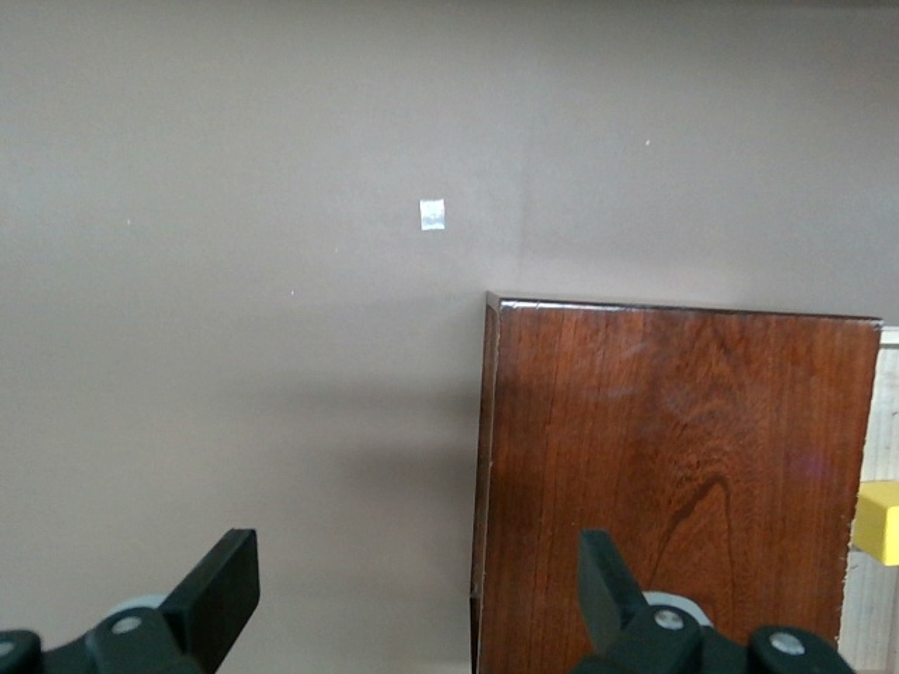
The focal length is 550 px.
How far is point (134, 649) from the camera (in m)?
0.100
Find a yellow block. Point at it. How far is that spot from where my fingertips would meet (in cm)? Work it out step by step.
Where the fingertips would meet: pixel (419, 548), depth ≈ 16.4 cm
Yellow block: pixel (875, 534), depth ≈ 42.8 cm
Forward = object depth - fingertip depth = 42.8 - 16.4 = 26.4 cm
Right of the fingertips ≈ 34.5 cm
Down from the fingertips ≈ 9.0 cm
Total distance = √(forward² + right² + down²) = √(26.4² + 34.5² + 9.0²) = 44.4 cm
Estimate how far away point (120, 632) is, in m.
0.105
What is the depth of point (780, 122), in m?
0.545
